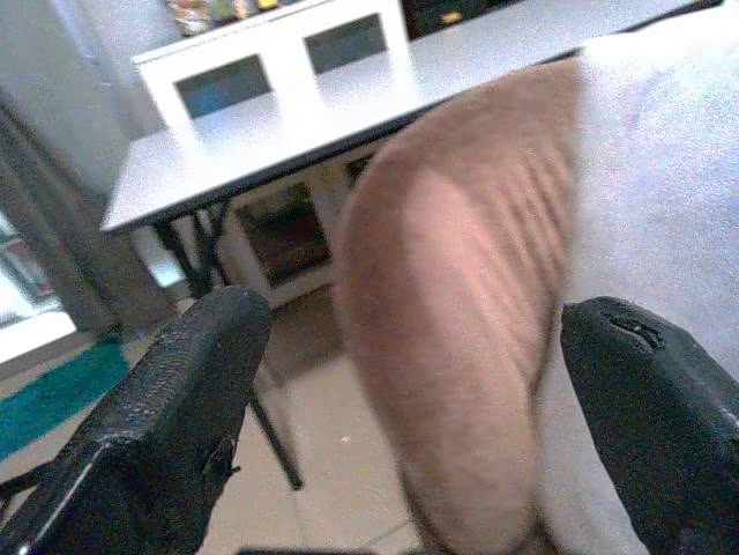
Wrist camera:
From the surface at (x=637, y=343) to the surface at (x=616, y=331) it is 5 mm.
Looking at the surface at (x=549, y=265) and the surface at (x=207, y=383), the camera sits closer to the surface at (x=207, y=383).
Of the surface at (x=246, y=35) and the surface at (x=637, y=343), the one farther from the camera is the surface at (x=246, y=35).
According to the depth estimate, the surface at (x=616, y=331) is 81 mm from the camera.
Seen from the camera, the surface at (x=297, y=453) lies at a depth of 1053 mm.
